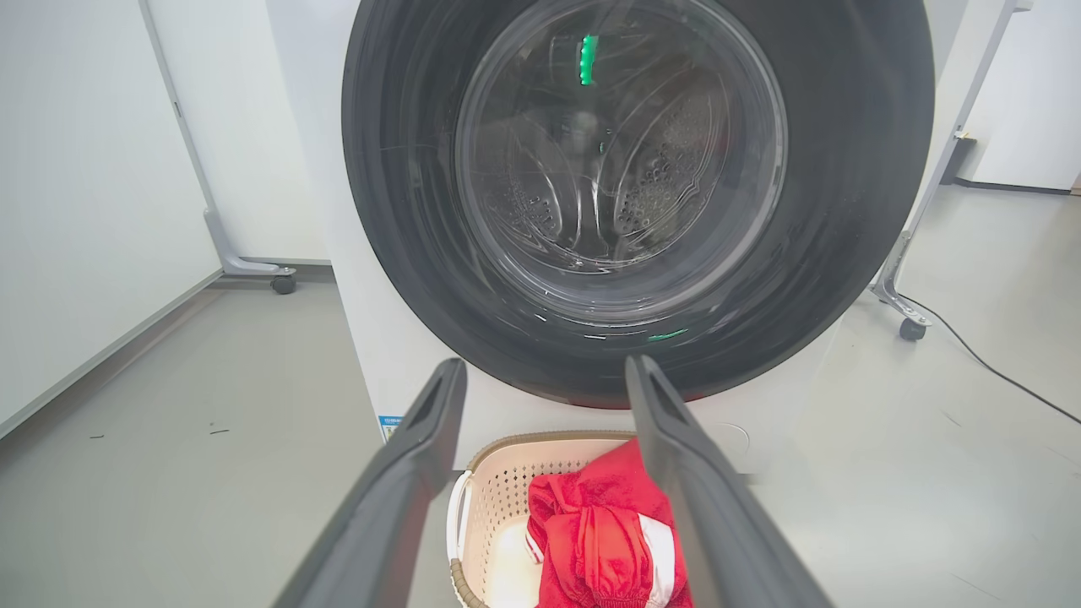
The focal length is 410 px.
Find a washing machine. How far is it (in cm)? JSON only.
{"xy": [613, 171], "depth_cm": 40.1}
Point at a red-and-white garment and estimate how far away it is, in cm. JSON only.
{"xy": [602, 537], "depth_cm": 42.0}
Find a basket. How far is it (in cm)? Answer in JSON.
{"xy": [493, 568], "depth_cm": 47.5}
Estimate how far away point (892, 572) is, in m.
0.493
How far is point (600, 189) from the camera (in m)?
0.411
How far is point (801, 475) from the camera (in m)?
0.621
